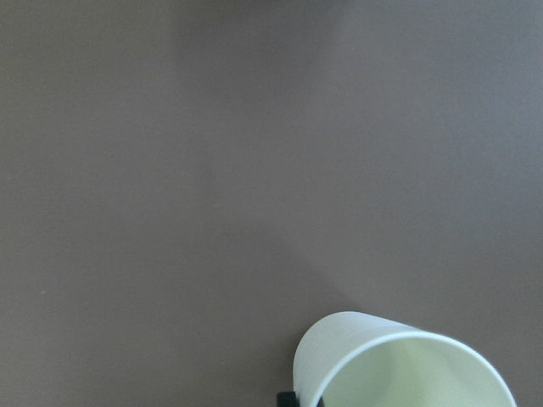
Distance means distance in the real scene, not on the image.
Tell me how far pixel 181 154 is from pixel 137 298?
3.12 inches

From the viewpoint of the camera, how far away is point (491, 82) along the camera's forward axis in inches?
9.00

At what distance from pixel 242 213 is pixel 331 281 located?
0.062 m

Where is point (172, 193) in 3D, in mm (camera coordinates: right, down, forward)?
(-53, -6, 210)

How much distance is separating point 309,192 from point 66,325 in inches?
5.72

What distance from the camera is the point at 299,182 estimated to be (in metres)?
0.217

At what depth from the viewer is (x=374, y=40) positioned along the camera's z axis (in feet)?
0.728

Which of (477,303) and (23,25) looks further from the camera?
(477,303)

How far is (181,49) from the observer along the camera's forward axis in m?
0.211

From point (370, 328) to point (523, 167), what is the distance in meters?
0.138

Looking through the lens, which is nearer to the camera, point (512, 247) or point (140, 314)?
point (140, 314)

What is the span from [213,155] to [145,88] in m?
0.050

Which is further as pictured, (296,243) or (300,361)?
(296,243)

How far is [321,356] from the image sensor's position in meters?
0.174

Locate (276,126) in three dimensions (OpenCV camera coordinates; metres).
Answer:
(0.002, -0.043, 0.216)

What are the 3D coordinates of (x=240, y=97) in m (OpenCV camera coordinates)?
(-0.017, -0.059, 0.214)

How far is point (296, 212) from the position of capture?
0.217 m

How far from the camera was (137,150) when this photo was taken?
20.8 cm

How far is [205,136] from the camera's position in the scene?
21.2 centimetres

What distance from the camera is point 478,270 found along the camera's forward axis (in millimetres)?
227
